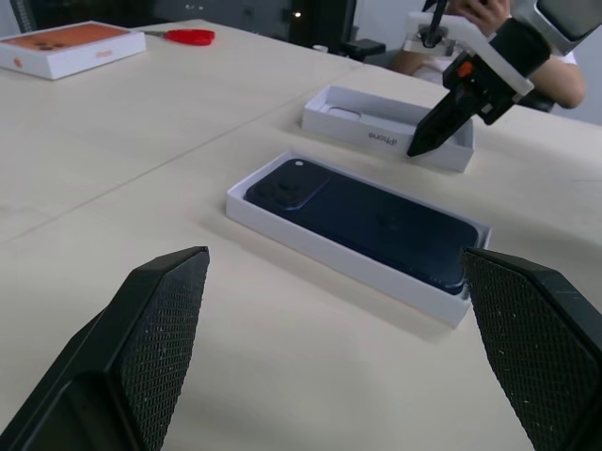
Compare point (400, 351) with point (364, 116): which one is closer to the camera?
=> point (400, 351)
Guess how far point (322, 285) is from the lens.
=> 228 mm
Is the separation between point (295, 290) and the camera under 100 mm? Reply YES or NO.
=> NO
